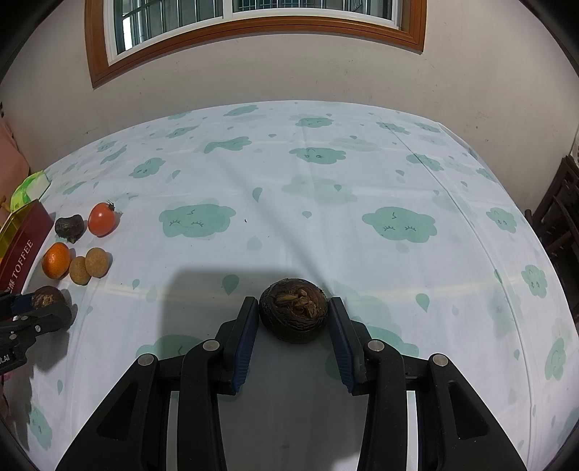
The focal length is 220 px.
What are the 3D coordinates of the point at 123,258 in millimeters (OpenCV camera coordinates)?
(-143, 11, 152)

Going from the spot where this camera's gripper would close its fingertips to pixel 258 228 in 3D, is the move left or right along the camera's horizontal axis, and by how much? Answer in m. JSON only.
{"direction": "left", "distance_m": 0.026}

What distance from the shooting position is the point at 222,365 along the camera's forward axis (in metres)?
0.070

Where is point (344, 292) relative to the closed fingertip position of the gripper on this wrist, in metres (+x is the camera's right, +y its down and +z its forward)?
(0.033, -0.008, 0.005)

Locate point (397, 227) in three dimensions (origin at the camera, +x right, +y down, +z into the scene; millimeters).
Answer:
(90, -16, 172)

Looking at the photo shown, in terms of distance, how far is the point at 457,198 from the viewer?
0.204 m

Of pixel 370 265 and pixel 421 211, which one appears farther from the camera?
pixel 421 211

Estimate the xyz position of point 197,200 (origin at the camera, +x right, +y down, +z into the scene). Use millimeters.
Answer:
(-88, -43, 194)

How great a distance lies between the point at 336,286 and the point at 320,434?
0.089 meters

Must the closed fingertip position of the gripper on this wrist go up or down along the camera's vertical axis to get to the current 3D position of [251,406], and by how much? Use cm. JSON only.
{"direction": "down", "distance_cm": 4.6}

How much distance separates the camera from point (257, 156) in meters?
0.244

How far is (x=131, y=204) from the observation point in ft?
0.648

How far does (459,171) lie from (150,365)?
1.278 ft

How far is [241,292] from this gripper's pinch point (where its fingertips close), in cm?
3.3

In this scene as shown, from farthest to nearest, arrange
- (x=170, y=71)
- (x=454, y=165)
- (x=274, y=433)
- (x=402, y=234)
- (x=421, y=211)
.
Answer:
(x=170, y=71) → (x=454, y=165) → (x=421, y=211) → (x=402, y=234) → (x=274, y=433)

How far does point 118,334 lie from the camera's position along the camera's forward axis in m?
0.110

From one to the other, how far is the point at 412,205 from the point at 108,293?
281 millimetres

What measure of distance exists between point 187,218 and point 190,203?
0.021 m

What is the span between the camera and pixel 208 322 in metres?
0.121

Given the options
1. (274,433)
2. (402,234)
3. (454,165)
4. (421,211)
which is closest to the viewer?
(274,433)

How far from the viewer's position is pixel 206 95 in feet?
2.391

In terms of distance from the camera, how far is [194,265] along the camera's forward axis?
148 mm

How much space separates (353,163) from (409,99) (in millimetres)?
796

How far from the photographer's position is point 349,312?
0.126 meters

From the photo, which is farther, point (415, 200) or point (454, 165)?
point (454, 165)

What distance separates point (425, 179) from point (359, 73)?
718mm

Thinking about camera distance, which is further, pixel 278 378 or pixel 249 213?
pixel 249 213
